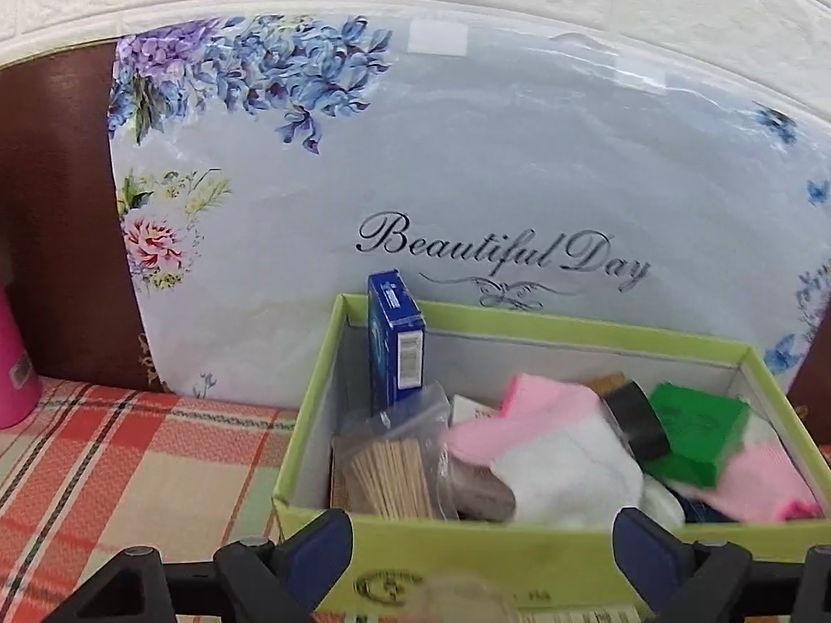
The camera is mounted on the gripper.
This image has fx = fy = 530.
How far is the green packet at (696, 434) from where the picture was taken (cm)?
Relative to the camera, the green packet at (696, 434) sits at a depth of 26.9 cm.
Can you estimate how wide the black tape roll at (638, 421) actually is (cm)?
The width of the black tape roll at (638, 421) is 2.2 cm.
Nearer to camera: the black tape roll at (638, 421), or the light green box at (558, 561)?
Between the black tape roll at (638, 421) and the light green box at (558, 561), the one more in the foreground is the light green box.
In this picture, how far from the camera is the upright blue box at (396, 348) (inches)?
The distance from the camera to the upright blue box at (396, 348) is 10.4 in.
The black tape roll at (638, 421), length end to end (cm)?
End to end, the black tape roll at (638, 421) spans about 4.3 cm.
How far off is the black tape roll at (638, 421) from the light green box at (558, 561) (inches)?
Measured in 3D, the distance from the light green box at (558, 561) to the black tape roll at (638, 421) is 3.3 in.
